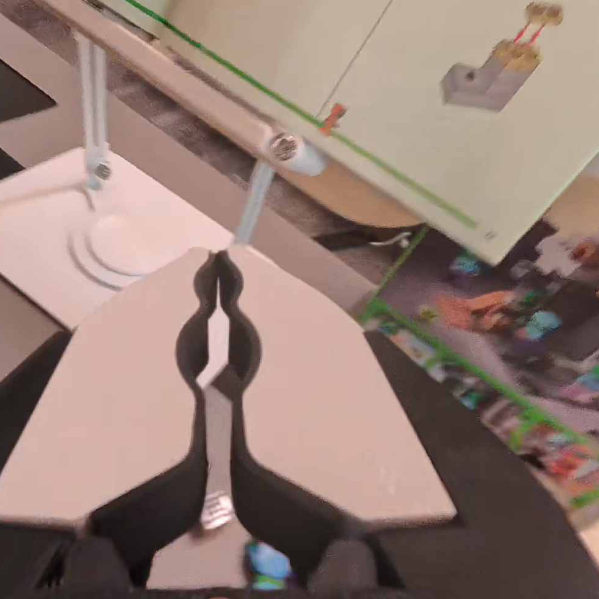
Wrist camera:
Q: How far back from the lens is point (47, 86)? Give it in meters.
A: 0.461m.
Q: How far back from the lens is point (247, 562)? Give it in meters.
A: 0.266m.
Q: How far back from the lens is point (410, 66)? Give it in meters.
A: 0.198m.
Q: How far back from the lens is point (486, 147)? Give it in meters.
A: 0.206m.
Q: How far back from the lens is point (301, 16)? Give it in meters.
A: 0.198m.
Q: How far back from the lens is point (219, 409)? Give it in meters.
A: 0.316m.
